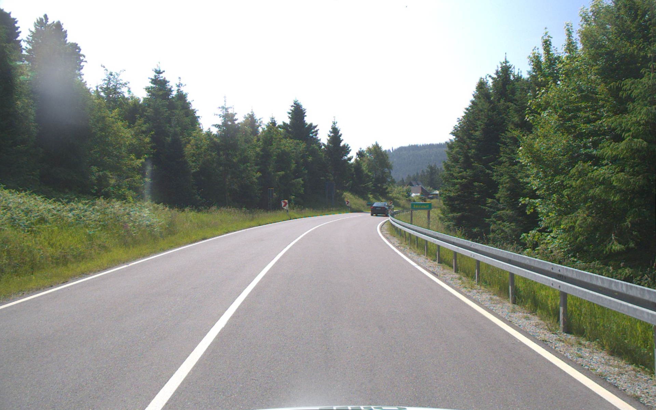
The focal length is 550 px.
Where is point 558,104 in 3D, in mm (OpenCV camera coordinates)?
(7723, -3193, 18966)

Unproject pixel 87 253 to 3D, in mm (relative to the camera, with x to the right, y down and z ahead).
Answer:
(-6339, 1258, 14224)

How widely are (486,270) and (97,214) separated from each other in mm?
14539

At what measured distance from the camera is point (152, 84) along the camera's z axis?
47.7 meters

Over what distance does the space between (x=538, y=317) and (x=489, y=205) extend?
3151cm

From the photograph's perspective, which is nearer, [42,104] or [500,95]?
[42,104]

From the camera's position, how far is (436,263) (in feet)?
47.6

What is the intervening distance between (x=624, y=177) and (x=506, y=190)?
52.3 feet

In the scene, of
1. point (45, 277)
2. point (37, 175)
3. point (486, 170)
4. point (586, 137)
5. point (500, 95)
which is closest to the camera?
point (45, 277)

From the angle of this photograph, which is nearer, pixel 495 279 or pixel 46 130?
pixel 495 279

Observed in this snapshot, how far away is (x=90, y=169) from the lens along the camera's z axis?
24.3 m

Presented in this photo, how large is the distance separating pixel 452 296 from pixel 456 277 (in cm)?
277

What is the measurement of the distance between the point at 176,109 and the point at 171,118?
1299 millimetres

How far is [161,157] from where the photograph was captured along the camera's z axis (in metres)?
38.2

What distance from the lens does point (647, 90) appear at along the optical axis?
13.4m

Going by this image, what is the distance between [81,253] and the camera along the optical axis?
15670 millimetres

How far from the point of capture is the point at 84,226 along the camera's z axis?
58.7 feet

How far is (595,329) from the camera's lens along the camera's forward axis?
6.50 m

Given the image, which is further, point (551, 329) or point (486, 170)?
point (486, 170)

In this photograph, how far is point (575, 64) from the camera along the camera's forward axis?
16916 mm

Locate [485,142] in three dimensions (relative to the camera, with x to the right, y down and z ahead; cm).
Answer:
(1051, -391, 3805)

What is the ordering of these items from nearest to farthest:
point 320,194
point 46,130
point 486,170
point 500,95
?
point 46,130 → point 486,170 → point 500,95 → point 320,194

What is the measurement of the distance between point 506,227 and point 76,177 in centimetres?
2100
